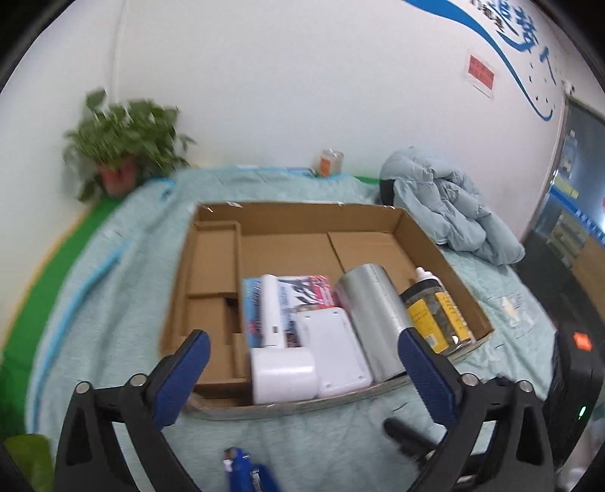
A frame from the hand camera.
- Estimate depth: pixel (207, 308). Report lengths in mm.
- 285 mm
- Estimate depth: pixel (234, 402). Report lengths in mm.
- 218 mm
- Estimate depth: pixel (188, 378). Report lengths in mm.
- 82 mm
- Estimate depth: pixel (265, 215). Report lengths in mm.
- 453 mm
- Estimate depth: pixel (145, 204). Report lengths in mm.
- 483 mm
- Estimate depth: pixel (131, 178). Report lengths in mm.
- 601 mm
